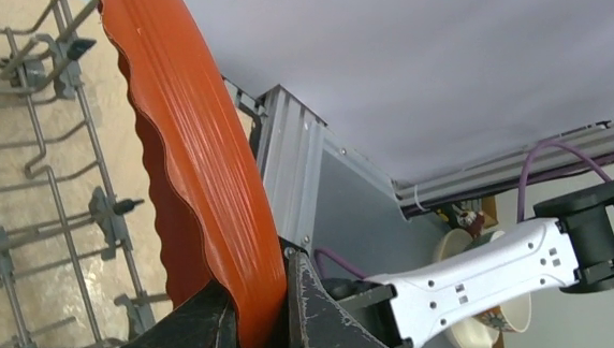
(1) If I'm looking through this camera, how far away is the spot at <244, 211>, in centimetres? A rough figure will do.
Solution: 10 cm
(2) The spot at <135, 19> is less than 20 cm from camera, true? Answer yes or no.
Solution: yes
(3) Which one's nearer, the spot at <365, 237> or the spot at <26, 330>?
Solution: the spot at <26, 330>
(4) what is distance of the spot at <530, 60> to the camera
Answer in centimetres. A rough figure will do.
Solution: 52 cm
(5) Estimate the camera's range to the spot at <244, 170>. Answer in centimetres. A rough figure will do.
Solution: 10 cm
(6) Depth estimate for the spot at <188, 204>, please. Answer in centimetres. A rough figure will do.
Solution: 9 cm
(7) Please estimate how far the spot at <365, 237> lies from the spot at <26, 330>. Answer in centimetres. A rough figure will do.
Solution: 45 cm
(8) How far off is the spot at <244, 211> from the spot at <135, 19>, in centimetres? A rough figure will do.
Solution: 5 cm
